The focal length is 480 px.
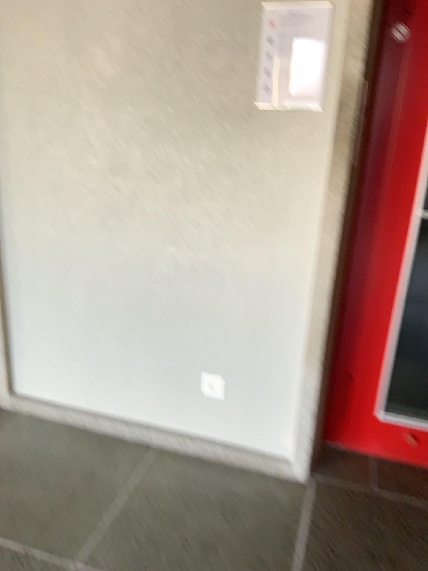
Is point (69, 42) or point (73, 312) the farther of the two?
point (73, 312)

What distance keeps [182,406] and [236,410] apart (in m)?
0.24

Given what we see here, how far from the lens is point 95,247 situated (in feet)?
6.40

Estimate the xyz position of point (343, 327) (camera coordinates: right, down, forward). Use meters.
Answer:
(0.53, 0.18, 1.99)

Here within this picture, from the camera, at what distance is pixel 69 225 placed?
6.43 ft

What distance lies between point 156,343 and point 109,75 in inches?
41.1

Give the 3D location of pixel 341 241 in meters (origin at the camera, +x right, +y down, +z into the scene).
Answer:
(0.47, -0.16, 1.76)

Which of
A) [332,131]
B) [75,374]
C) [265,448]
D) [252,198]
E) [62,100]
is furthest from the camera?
[75,374]

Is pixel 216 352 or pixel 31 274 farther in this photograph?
pixel 31 274

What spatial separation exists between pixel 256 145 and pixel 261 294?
54 cm

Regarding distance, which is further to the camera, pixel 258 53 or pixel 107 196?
pixel 107 196

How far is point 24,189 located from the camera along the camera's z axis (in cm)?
198

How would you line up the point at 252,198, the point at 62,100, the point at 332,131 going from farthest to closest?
the point at 62,100
the point at 252,198
the point at 332,131

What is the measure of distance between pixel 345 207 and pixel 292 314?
43 cm

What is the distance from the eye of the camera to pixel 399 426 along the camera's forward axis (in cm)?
203

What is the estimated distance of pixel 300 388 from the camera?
1839 millimetres

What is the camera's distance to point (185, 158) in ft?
5.67

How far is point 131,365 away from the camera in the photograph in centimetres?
207

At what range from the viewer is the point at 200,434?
2.06m

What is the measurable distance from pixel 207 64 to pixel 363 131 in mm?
588

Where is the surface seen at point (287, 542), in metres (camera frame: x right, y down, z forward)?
(0.25, 0.89, 1.66)

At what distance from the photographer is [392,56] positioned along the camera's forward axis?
163 centimetres

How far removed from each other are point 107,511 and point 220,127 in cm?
144
